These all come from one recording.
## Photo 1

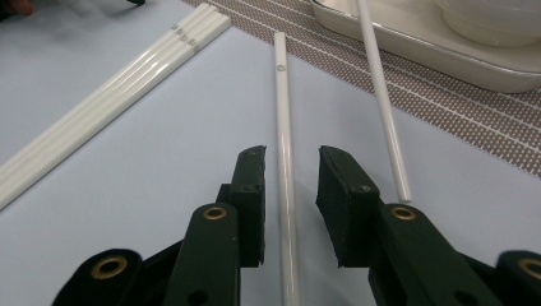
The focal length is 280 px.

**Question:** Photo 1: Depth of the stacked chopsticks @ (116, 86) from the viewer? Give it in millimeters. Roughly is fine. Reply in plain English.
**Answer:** Roughly 168 mm from the viewpoint.

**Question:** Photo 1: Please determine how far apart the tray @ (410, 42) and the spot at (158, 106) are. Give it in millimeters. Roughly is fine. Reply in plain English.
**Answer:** Roughly 142 mm.

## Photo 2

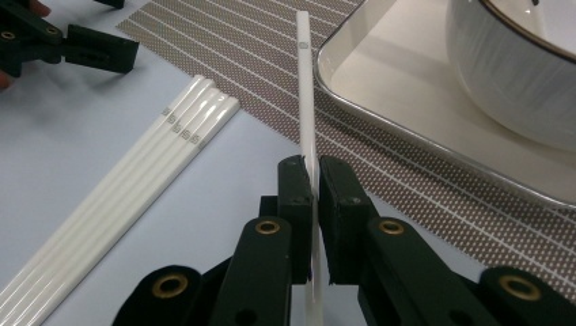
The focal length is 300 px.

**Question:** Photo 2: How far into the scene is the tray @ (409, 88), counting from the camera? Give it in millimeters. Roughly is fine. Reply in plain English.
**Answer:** Maybe 163 mm.

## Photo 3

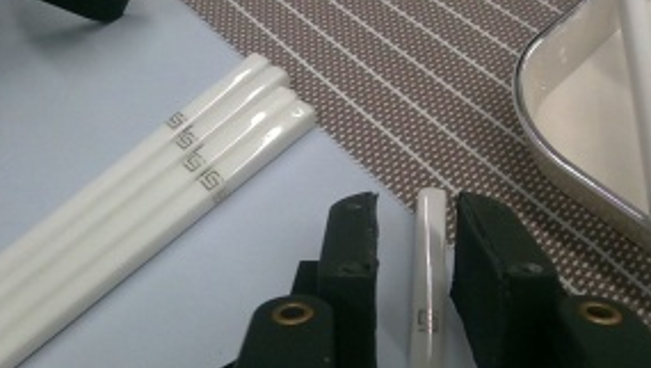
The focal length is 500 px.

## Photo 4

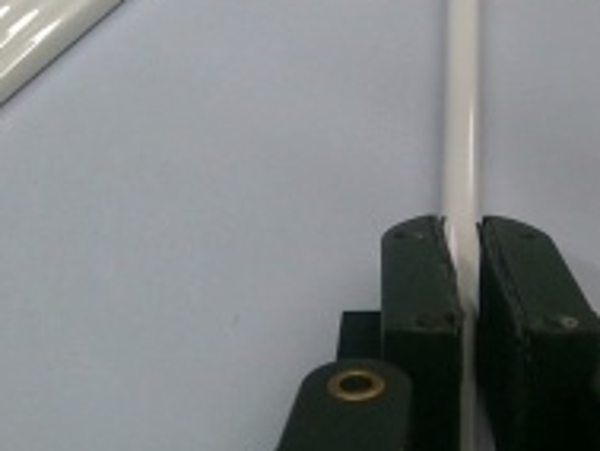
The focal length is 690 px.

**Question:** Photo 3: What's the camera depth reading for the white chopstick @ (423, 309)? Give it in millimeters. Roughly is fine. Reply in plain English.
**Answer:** 111 mm.

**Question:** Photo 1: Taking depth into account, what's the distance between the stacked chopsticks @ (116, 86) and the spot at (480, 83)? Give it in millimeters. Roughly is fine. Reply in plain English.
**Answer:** It comes to 202 mm.

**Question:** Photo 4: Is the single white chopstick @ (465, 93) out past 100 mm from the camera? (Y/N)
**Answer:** Y

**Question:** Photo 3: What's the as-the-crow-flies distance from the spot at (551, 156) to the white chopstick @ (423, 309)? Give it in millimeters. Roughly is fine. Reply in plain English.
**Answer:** Best guess: 45 mm.

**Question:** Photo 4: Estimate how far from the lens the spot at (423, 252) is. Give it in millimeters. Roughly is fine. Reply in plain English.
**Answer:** Close to 91 mm.

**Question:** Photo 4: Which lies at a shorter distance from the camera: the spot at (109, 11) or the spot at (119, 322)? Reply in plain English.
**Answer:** I'd say the spot at (119, 322).

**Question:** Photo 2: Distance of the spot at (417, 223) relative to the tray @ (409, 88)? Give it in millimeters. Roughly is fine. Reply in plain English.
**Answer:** approx 76 mm

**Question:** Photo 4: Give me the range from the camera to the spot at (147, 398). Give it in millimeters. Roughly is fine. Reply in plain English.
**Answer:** It's 115 mm away.

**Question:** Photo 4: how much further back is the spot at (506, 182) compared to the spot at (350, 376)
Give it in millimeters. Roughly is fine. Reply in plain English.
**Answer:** The spot at (506, 182) is farther by 53 mm.

